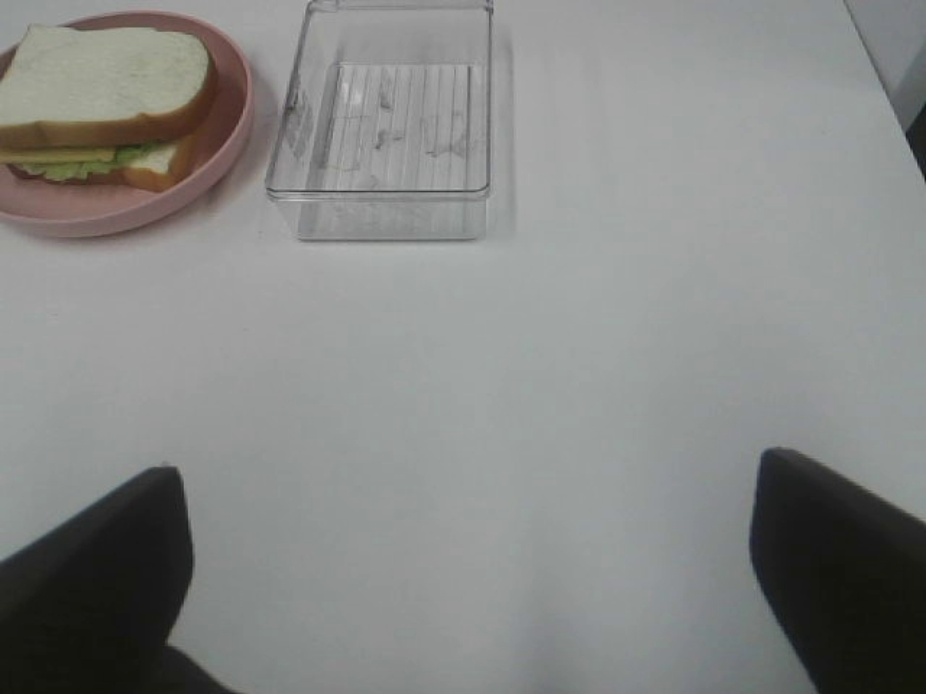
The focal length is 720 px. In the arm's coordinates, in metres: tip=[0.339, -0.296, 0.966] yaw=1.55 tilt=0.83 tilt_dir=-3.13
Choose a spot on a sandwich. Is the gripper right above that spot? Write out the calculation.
Sandwich: pixel (104, 104)
Spot straight below the gripper: (466, 623)
Error right in the image ~ -0.227 m
Error up in the image ~ 0.304 m
Image right, in the arm's axes = (cos(yaw), sin(yaw)) = (cos(1.55), sin(1.55)) = (0.021, 1.000)
Image up, in the arm's axes = (-sin(yaw), cos(yaw)) = (-1.000, 0.021)
Move = error right * image right + error up * image up = -0.227 * (0.021, 1.000) + 0.304 * (-1.000, 0.021) = (-0.309, -0.221) m
Target = tip + move = (0.339, -0.296) + (-0.309, -0.221) = (0.030, -0.517) m
Distance to move = sqrt((-0.309)**2 + (-0.221)**2) = 0.380 m
Lined up (within 0.02 m)? 0.380 >= 0.02, so no
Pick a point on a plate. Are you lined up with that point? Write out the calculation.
Plate: pixel (47, 208)
Spot straight below the gripper: (466, 623)
Error right in the image ~ -0.266 m
Error up in the image ~ 0.247 m
Image right, in the arm's axes = (cos(yaw), sin(yaw)) = (cos(1.55), sin(1.55)) = (0.021, 1.000)
Image up, in the arm's axes = (-sin(yaw), cos(yaw)) = (-1.000, 0.021)
Move = error right * image right + error up * image up = -0.266 * (0.021, 1.000) + 0.247 * (-1.000, 0.021) = (-0.253, -0.261) m
Target = tip + move = (0.339, -0.296) + (-0.253, -0.261) = (0.086, -0.557) m
Distance to move = sqrt((-0.253)**2 + (-0.261)**2) = 0.363 m
Lined up (within 0.02 m)? 0.363 >= 0.02, so no
